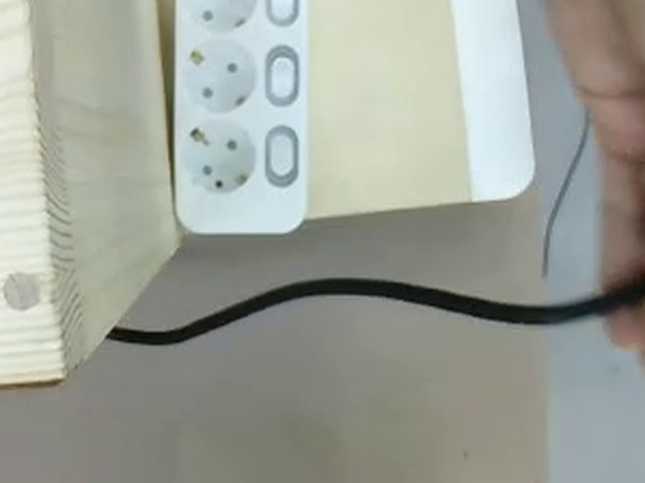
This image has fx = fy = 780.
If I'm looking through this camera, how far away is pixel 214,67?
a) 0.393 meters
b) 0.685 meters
a) 0.393 meters
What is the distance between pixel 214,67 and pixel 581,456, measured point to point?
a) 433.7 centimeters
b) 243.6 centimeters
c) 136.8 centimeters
c) 136.8 centimeters
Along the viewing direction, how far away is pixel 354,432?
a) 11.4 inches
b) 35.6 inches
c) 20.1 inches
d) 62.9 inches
c) 20.1 inches
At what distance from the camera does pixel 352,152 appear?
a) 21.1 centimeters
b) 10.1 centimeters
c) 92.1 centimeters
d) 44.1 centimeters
d) 44.1 centimeters
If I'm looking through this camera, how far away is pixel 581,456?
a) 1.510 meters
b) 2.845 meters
a) 1.510 meters
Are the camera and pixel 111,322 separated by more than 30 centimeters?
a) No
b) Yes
a) No
